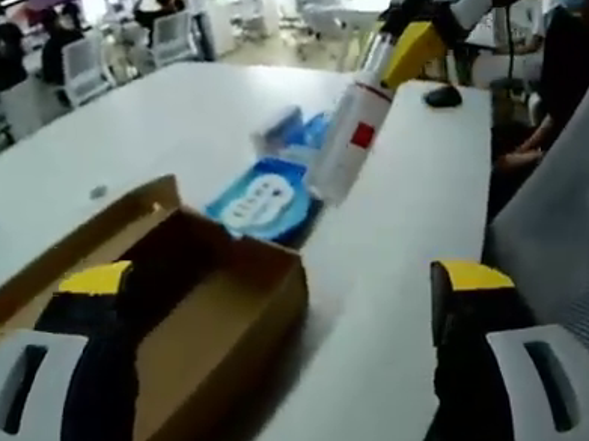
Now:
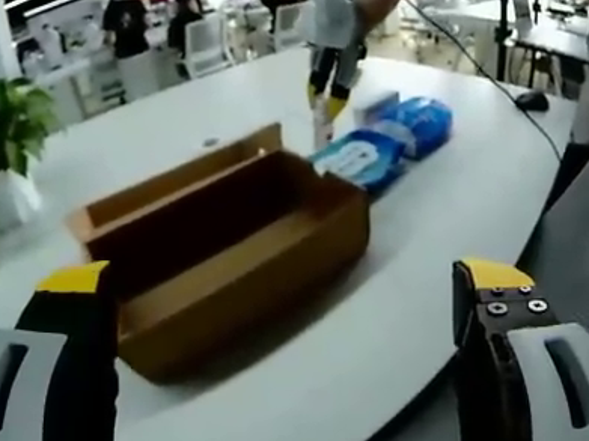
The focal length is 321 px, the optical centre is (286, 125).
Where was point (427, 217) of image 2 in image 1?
[365, 253]
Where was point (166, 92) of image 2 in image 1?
[50, 128]
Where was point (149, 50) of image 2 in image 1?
[28, 78]
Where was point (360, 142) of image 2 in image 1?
[269, 176]
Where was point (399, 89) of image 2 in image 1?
[299, 104]
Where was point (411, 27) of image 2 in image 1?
[291, 26]
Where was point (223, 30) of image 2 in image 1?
[101, 49]
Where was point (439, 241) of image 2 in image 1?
[386, 280]
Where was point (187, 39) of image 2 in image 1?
[65, 63]
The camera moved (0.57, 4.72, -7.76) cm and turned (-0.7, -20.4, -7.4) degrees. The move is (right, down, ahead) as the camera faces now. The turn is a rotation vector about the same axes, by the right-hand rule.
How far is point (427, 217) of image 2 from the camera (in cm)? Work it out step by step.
In image 1: (365, 253)
Lens distortion: too large to triangulate
Depth by eye: about 38.2 cm
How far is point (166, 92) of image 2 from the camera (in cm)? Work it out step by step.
In image 1: (50, 128)
Lens distortion: too large to triangulate
Depth by eye: about 113.8 cm
